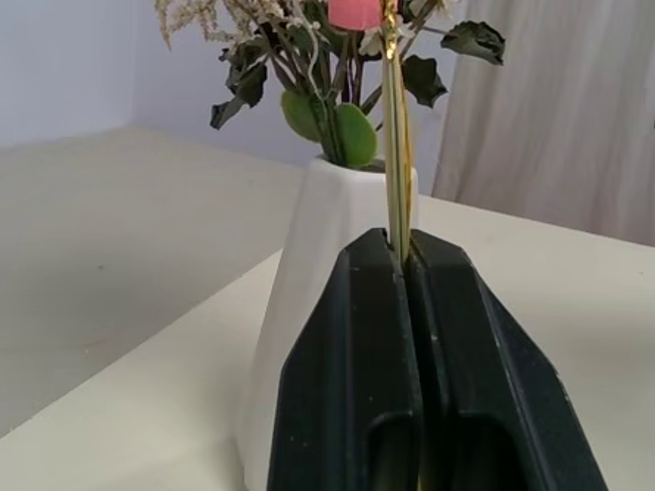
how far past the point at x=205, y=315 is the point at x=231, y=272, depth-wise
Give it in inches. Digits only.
2.7
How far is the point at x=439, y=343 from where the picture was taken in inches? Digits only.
2.7
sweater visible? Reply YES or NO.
NO.
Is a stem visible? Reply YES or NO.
YES.
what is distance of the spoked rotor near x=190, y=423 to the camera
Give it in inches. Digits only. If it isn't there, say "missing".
missing
